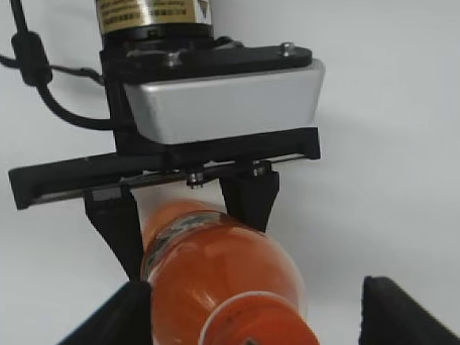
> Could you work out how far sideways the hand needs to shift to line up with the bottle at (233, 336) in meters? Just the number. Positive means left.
+0.007
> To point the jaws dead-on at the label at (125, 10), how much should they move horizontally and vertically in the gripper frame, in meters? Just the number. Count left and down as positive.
+0.058, -0.064
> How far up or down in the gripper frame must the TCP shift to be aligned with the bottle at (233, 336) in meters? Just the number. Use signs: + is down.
+0.004
